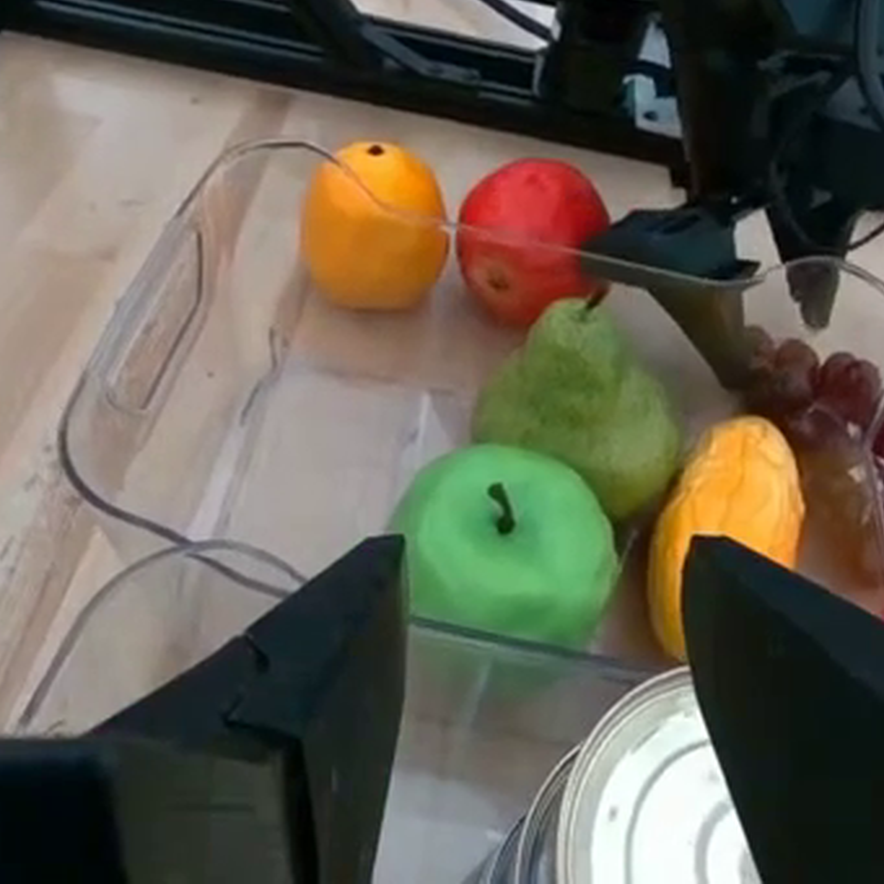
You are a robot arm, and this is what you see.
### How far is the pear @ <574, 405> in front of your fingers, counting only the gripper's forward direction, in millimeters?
183 millimeters

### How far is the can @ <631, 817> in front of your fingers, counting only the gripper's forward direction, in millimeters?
28 millimeters

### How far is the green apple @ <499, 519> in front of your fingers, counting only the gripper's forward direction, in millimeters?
130 millimeters

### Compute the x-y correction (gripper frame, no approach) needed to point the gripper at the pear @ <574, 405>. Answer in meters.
0.028 meters to the right, 0.044 meters down

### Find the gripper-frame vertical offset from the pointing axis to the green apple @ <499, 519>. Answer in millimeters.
61 millimeters down

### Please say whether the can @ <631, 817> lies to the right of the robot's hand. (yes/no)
yes

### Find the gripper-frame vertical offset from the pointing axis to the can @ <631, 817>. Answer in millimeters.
72 millimeters down

